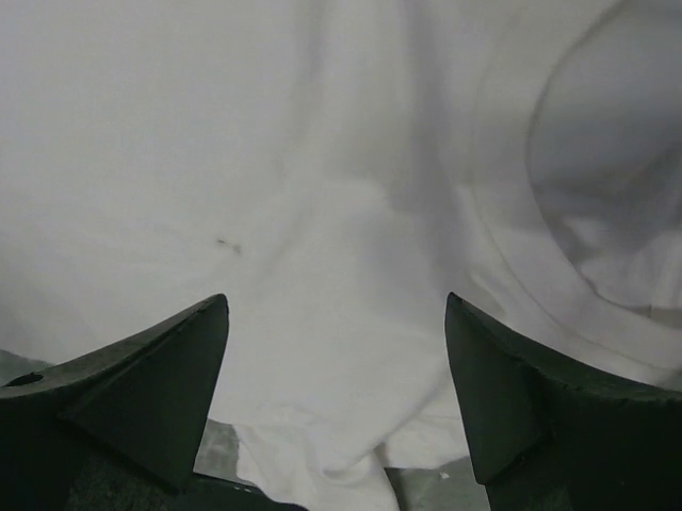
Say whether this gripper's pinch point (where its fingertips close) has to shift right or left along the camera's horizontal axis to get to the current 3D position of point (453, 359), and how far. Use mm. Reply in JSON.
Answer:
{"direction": "right", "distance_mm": 39}

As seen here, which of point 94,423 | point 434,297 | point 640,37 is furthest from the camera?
point 434,297

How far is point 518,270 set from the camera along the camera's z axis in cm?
19.4

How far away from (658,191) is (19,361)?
50.1 centimetres

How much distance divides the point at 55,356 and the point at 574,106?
425 millimetres

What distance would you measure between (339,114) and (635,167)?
0.12 meters

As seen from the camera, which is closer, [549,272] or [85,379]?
[85,379]

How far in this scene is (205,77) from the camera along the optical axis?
7.53 inches

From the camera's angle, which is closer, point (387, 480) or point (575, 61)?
point (575, 61)

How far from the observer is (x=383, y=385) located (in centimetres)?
26.0

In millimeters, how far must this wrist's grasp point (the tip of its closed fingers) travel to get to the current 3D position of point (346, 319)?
94

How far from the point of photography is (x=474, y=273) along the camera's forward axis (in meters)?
0.20

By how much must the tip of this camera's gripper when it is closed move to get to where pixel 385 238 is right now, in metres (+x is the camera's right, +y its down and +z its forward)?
(0.023, -0.026, 0.057)

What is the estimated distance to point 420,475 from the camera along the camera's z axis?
0.969 feet

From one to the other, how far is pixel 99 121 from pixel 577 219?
24.0 centimetres

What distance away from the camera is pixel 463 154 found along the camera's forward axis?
6.90 inches

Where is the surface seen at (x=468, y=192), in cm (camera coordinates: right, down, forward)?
(5.2, -2.7, 18.3)

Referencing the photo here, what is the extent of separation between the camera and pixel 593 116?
0.507 ft

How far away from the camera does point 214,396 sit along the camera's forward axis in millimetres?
321

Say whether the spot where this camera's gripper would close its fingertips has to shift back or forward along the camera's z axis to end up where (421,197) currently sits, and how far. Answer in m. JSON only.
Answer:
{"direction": "forward", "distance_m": 0.041}

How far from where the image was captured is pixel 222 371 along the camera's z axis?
0.30m

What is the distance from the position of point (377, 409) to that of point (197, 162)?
186 millimetres

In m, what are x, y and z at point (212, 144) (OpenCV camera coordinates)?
(-0.068, -0.054, 0.208)

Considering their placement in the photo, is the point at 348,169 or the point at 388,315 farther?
the point at 388,315

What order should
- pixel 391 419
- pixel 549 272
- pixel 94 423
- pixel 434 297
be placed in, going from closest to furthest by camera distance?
pixel 94 423 → pixel 549 272 → pixel 434 297 → pixel 391 419

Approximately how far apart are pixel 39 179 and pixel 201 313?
0.687 ft

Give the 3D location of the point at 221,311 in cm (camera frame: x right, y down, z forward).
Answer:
(-4.3, 1.9, 14.0)
